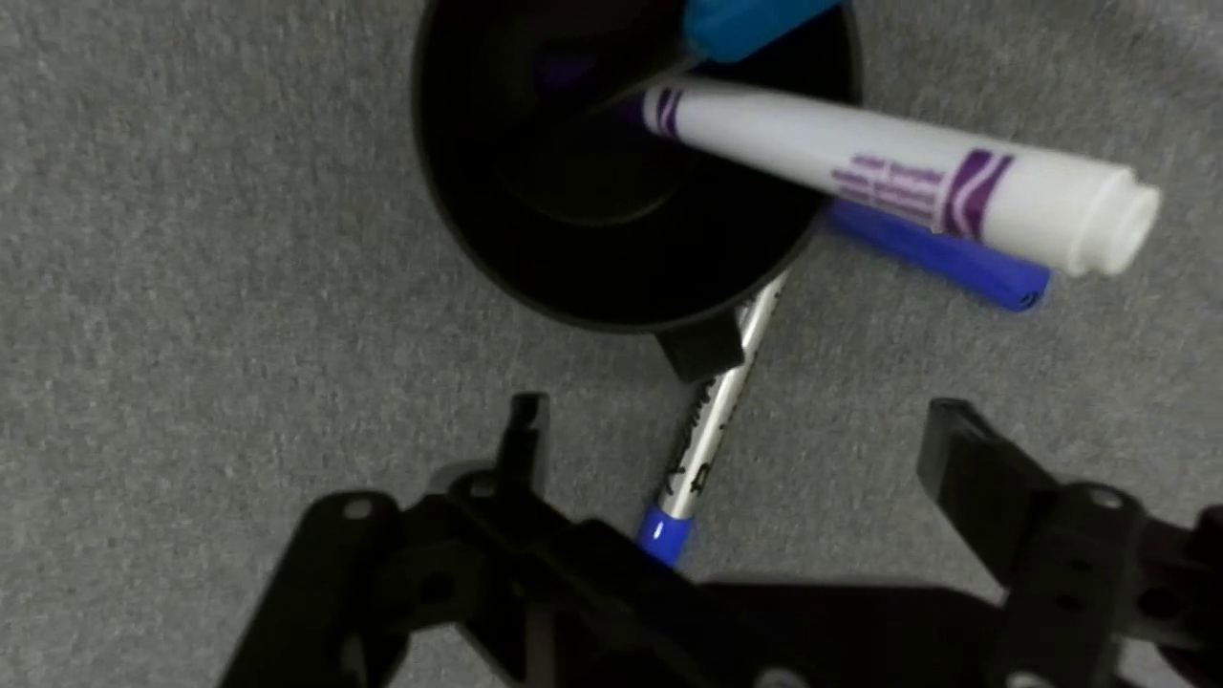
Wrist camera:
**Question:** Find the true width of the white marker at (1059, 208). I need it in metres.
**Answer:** roughly 0.014m

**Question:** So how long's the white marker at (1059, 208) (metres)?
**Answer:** roughly 0.090m

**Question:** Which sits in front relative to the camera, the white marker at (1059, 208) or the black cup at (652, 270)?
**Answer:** the white marker

